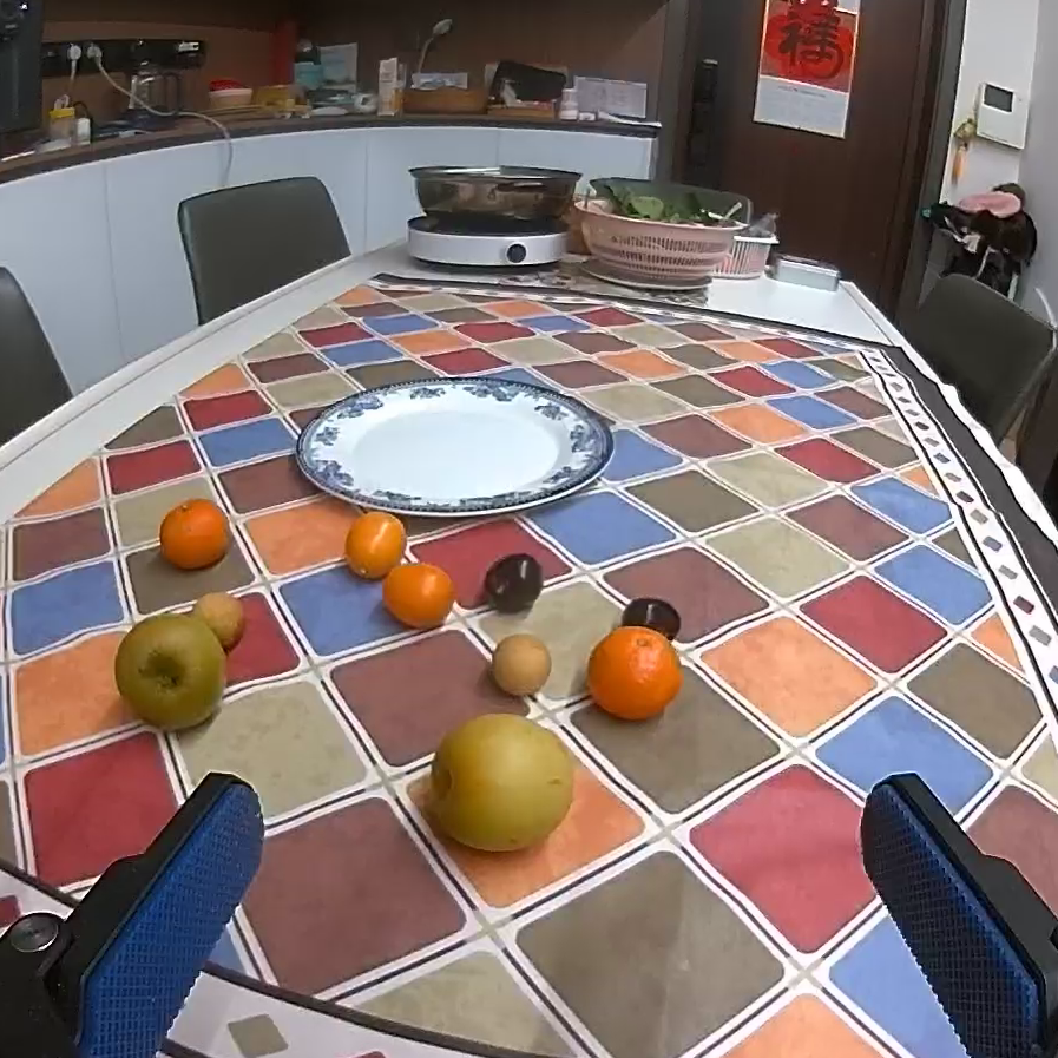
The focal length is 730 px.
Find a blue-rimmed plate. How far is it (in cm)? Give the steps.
Location: (444, 445)
Opposite edges: (297, 452), (611, 442)
Span in pixels = √((611 - 297)² + (452 - 442)²) = 314 px
Real span ≈ 21.7 cm
Depth = focal length × real span / span in pixels = 730 × 21.7 / 314 = 50.4 cm
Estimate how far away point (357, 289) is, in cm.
89.5
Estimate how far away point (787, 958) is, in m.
0.21
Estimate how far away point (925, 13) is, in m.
1.77
